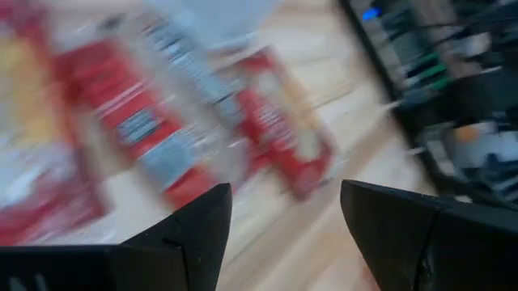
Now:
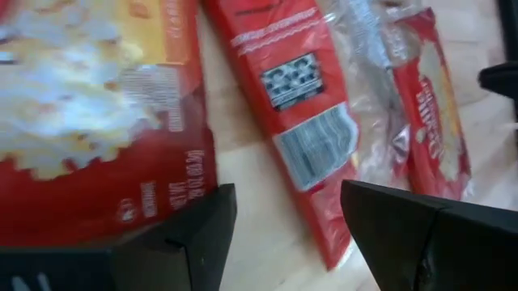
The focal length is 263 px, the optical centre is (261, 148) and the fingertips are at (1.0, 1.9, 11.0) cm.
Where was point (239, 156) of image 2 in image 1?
[113, 183]
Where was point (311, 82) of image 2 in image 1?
[153, 121]
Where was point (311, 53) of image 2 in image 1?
[147, 106]
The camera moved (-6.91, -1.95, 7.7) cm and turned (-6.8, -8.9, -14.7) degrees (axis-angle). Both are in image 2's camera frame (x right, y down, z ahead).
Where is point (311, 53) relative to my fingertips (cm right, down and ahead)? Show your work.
In image 1: (147, 106)
Lens distortion: small
With the camera's turn undone = (147, 106) rotated by (6.8, 8.9, 14.7) degrees = (207, 54)
Disparity in x = 207 - 311 = -104 px
Pixels from centre = 207 - 261 = -54 px
Depth = (focal length * move right - pixels from centre * move ahead) / disparity = (263 * (-6.91) - (-54) * 7.7) / (-104) = (-1817.33 - (-415.8)) / (-104) = -1401.53 / (-104) = 13.5 cm
Right of the camera = (x - centre x) * depth / focal length = (311 - 261) * 13.5 / 263 = 2.6 cm
Down from the camera = (y - centre y) * depth / focal length = (53 - 148) * 13.5 / 263 = -4.9 cm
Offset = (right, down, depth) - fingertips = (2.6, -4.9, 13.5) - (1.0, 1.9, 11.0) = (1.6, -6.8, 2.5) cm
If I closed now, would that point be between the fingertips? no
